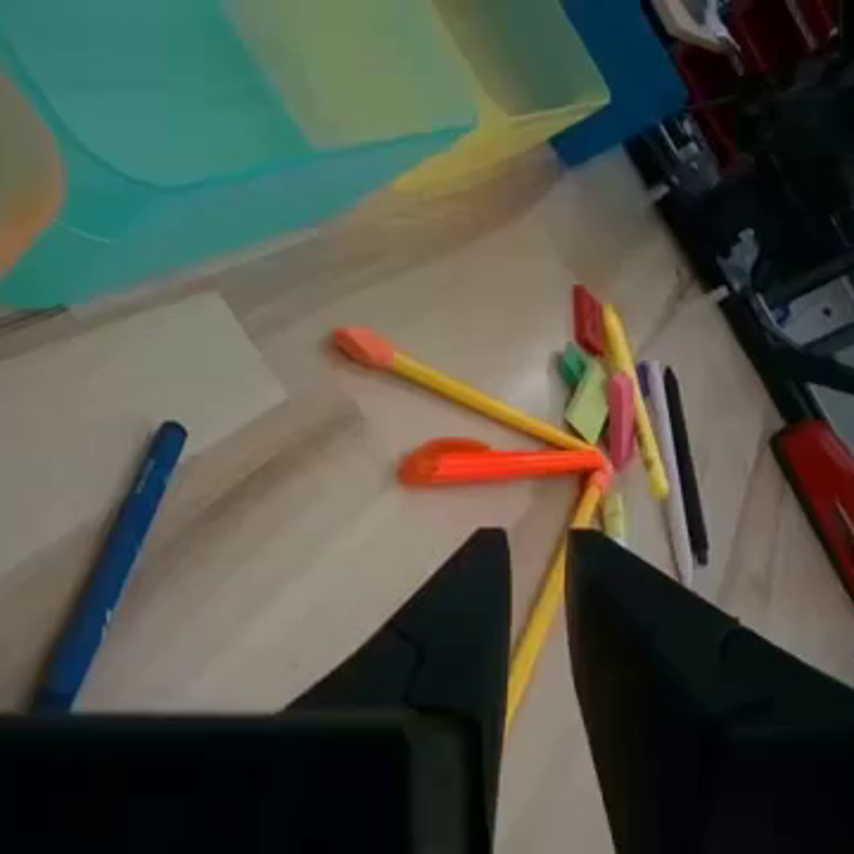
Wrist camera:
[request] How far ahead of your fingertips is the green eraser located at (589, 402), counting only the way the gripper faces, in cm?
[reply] 29.3cm
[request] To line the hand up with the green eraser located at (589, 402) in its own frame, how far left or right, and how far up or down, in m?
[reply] right 0.049m, down 0.067m
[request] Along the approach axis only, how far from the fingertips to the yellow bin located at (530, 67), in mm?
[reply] 416mm
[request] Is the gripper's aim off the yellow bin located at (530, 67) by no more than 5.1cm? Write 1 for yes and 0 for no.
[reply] 0
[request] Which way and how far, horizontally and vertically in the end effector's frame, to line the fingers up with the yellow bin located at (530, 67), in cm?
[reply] right 2.2cm, up 10.6cm
